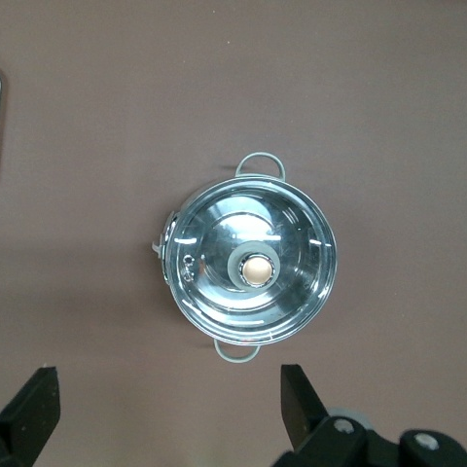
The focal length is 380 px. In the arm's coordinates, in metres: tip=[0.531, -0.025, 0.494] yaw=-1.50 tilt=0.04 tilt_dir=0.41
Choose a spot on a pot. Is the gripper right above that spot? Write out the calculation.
Pot: pixel (245, 252)
Going straight down, the gripper lands at: (188, 256)
Error right in the picture ≈ 0.078 m
Error up in the picture ≈ 0.008 m
Picture right, in the arm's axes = (cos(yaw), sin(yaw)) = (cos(-1.50), sin(-1.50)) = (0.071, -0.997)
Picture up, in the arm's axes = (-sin(yaw), cos(yaw)) = (0.997, 0.071)
Move = error right × picture right + error up × picture up = 0.078 × (0.071, -0.997) + 0.008 × (0.997, 0.071) = (0.014, -0.077) m
Target = tip + move = (0.531, -0.025) + (0.014, -0.077) = (0.545, -0.102) m
Distance to move = √(0.014² + (-0.077)²) = 0.078 m
Lined up (within 0.02 m)? 0.078 ≥ 0.02, so no
